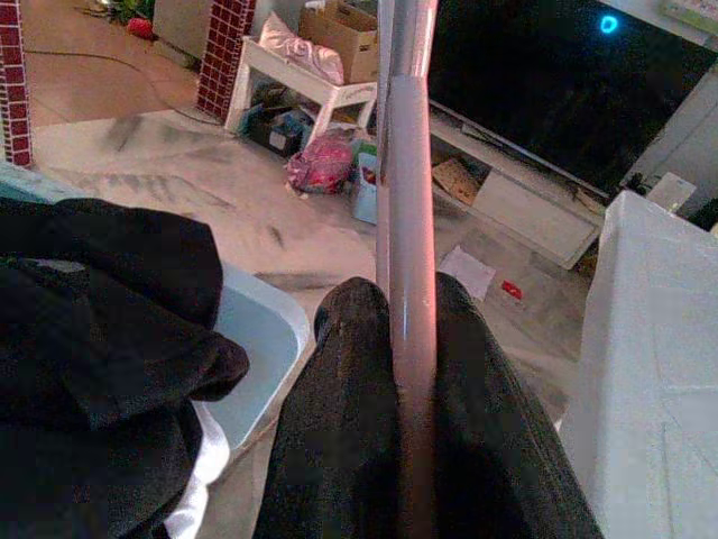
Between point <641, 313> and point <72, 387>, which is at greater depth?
Point <641, 313>

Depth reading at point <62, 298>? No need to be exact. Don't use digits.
Twenty-three centimetres

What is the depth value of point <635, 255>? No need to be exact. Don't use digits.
Forty-eight centimetres

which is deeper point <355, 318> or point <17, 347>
Point <17, 347>

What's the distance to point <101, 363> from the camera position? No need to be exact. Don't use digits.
Twenty-one centimetres

